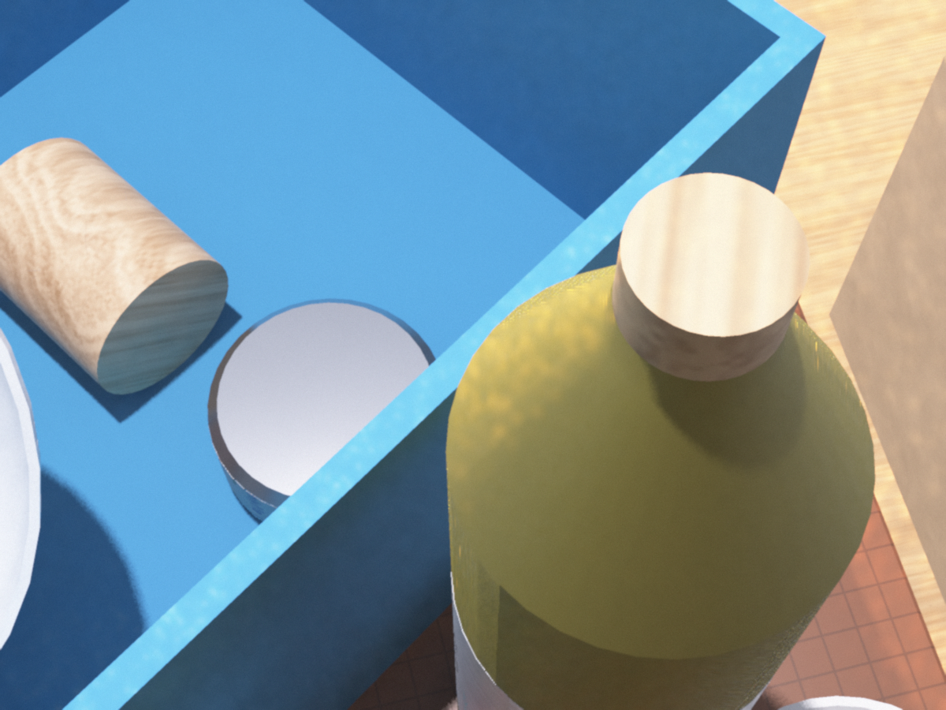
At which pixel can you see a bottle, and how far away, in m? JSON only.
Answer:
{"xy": [654, 469], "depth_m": 0.259}

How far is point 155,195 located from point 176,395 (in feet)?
0.301

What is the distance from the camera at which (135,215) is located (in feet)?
1.754

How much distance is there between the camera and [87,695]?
34.5 centimetres

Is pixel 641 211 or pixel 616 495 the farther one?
pixel 616 495

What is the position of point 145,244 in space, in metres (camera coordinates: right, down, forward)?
(-0.116, -0.039, 0.525)

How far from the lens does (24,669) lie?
1.697 ft

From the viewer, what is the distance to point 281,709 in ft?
1.475

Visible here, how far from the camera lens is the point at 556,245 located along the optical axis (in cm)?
59.4

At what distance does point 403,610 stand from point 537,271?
0.471 feet

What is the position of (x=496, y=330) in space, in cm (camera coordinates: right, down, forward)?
(0.5, -0.5, 31.4)

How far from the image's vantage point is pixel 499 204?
60.3 centimetres

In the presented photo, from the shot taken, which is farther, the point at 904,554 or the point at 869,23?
the point at 869,23

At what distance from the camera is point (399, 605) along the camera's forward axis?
47.7 centimetres

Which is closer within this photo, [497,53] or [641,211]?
[641,211]

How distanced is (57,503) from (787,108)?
29.5 cm

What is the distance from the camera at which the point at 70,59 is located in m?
0.636

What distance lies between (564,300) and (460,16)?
301 millimetres
